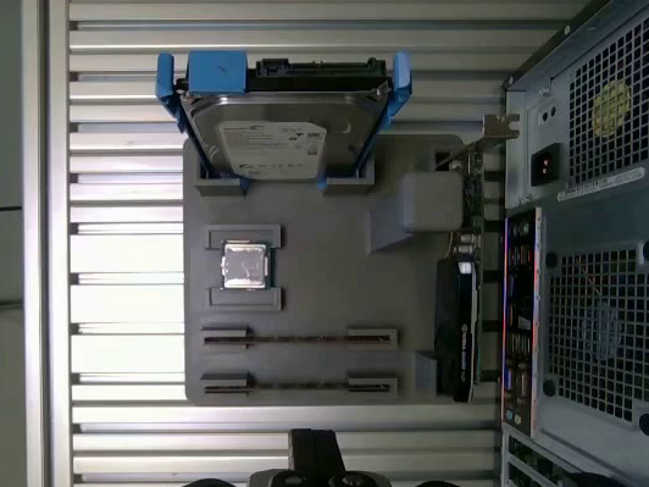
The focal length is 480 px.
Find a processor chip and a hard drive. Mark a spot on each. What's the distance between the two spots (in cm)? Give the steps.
Processor chip: pixel (244, 259), depth ≈ 35.8 cm
Hard drive: pixel (282, 120), depth ≈ 24.7 cm
Difference in the image plane ≈ 6.9 cm
Depth difference = 35.8 − 24.7 = 11.1 cm
Total distance = √(difference in the image plane² + depth difference²) = √(6.9² + 11.1²) = 13.1 cm
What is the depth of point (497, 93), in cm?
37.6
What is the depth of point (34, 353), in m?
0.376
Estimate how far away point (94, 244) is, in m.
0.378
